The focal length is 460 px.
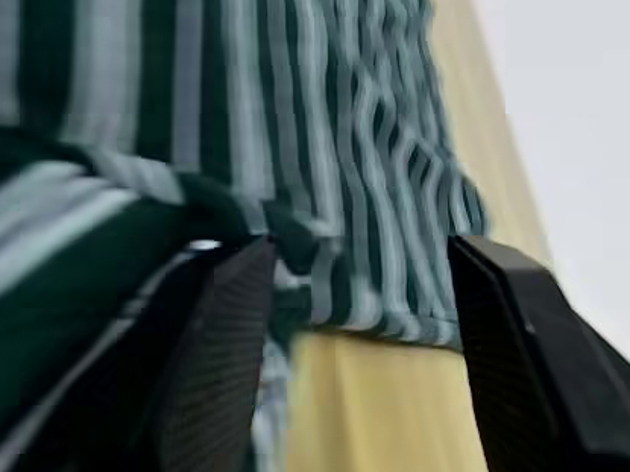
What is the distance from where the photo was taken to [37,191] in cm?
10.1

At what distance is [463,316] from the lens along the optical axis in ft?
0.28

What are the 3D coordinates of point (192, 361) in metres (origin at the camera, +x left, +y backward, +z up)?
(0.016, -0.060, -0.016)

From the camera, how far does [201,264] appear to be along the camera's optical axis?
76 millimetres

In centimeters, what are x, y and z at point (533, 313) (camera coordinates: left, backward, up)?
(-3.0, -6.4, -1.1)

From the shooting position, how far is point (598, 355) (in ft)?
0.20

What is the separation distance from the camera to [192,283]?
2.81 inches

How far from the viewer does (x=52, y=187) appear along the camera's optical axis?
0.339 ft

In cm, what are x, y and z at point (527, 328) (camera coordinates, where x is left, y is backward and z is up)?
(-2.8, -6.2, -1.2)

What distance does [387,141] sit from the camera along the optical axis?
0.26 m

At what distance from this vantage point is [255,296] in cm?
8.9

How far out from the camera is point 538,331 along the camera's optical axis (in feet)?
0.20
